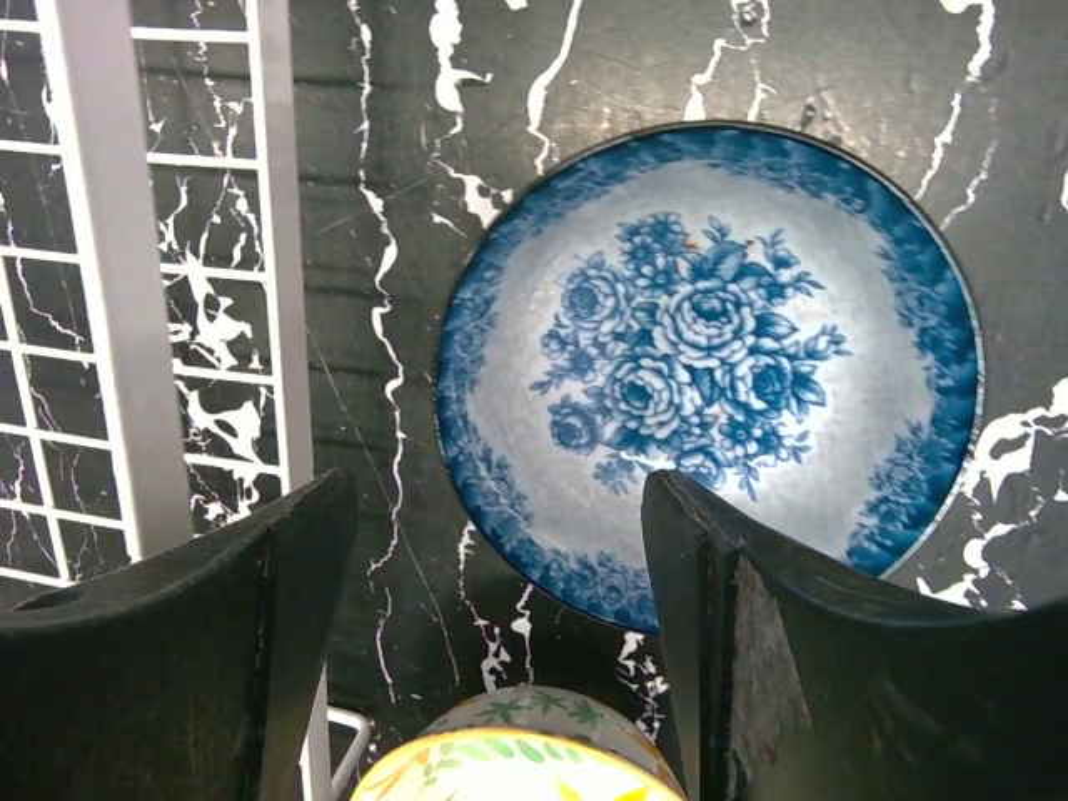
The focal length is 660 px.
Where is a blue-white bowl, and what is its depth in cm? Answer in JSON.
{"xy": [721, 304], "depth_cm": 17.8}
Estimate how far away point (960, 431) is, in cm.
13.5
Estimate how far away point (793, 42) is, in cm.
16.5
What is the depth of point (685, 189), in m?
0.152
